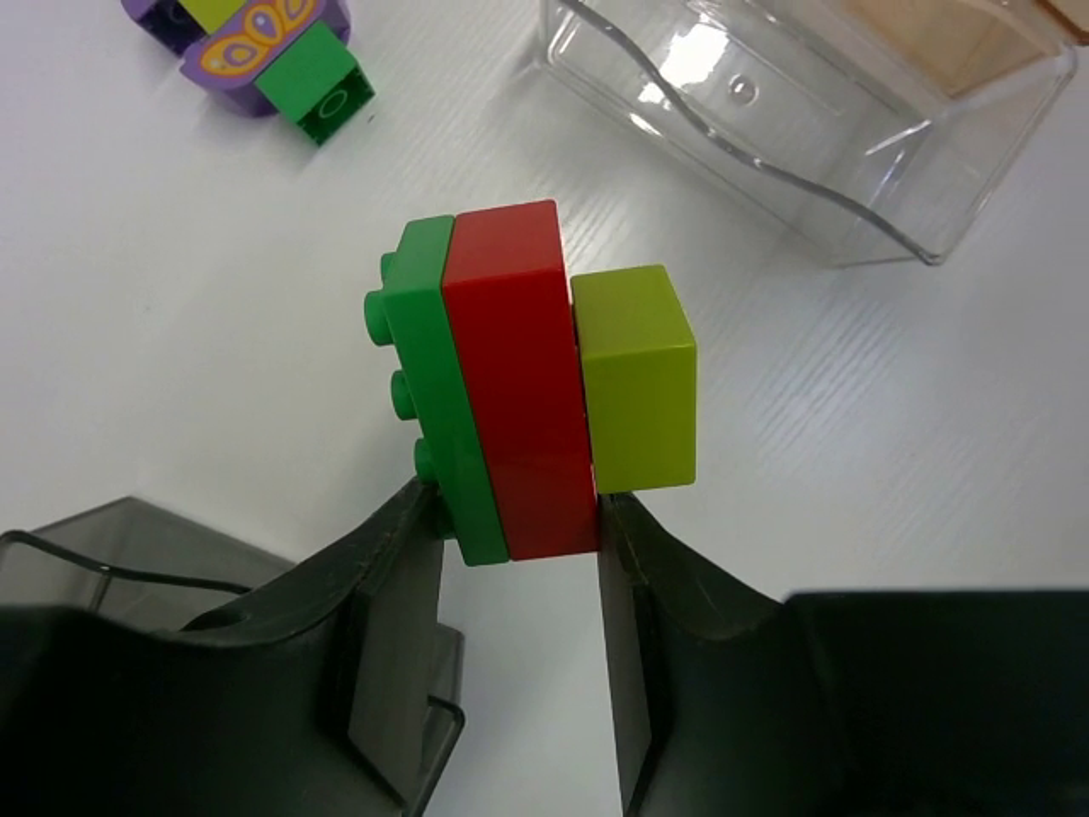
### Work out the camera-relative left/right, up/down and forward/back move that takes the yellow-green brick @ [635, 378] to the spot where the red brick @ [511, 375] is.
left by 21 millimeters; up by 1 millimeter; back by 1 millimeter

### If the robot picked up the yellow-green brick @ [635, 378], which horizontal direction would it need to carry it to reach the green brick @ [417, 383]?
left

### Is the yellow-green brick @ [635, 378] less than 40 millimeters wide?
yep

